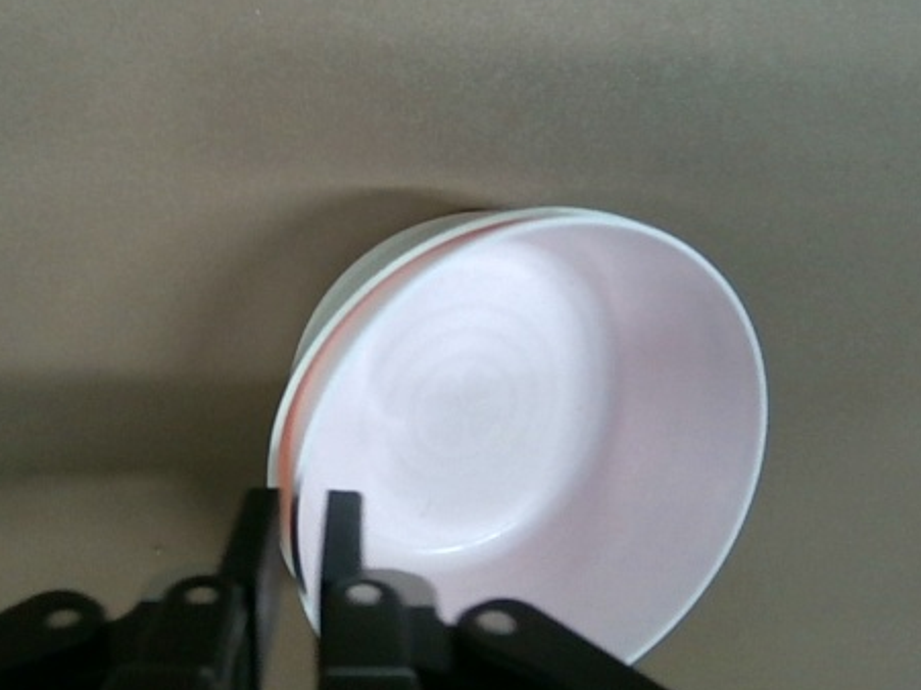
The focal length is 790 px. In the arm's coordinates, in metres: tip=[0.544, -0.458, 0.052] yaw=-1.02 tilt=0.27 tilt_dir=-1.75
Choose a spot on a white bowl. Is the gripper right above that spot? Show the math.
White bowl: pixel (534, 388)
Where the gripper would land: (274, 454)
Error right in the picture ≈ 0.067 m
Error up in the picture ≈ 0.017 m
Picture right, in the arm's axes = (cos(yaw), sin(yaw)) = (cos(-1.02), sin(-1.02)) = (0.523, -0.852)
Picture up, in the arm's axes = (-sin(yaw), cos(yaw)) = (0.852, 0.523)
Move = error right · picture right + error up · picture up = 0.067 · (0.523, -0.852) + 0.017 · (0.852, 0.523) = (0.050, -0.048) m
Goal = tip + move = (0.544, -0.458) + (0.050, -0.048) = (0.594, -0.506) m
Length of the move = √(0.050² + (-0.048)²) = 0.069 m
Lined up (within 0.02 m)? 0.069 ≥ 0.02, so no
